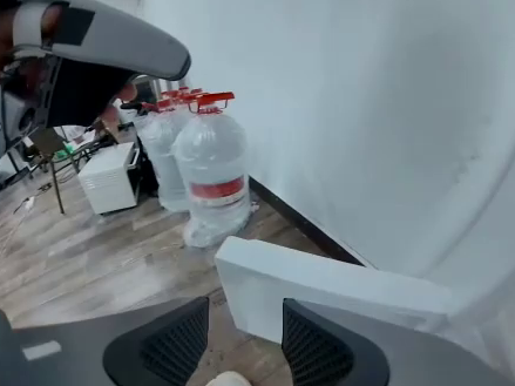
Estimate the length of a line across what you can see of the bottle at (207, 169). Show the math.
Actual size ~ 22.1 cm
Edge pixels: (182, 173), (245, 165)
Size in pixels = sqrt((245 - 182)**2 + (173 - 165)**2) = 64 px
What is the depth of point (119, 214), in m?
0.867
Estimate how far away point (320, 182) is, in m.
0.544
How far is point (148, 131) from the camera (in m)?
0.626
